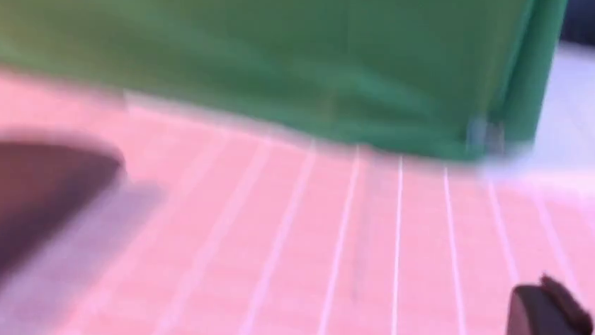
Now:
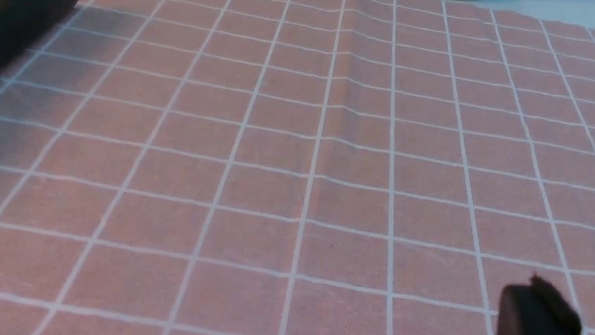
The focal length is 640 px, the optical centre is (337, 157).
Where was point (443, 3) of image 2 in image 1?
[445, 171]
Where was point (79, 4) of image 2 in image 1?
[120, 173]
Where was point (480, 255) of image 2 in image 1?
out of view
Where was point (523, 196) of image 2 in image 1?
out of view
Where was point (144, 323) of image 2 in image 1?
out of view
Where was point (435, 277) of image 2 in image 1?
out of view
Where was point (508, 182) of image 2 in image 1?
out of view
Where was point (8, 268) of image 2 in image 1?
out of view
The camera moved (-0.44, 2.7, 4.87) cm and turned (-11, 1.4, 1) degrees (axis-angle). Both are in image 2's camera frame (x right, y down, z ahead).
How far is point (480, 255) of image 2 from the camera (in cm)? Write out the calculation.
In image 1: out of view, so can't triangulate
Estimated depth ≈ 33.4 cm
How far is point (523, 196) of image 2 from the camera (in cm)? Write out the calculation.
In image 1: out of view, so can't triangulate
Estimated depth ≈ 37.7 cm
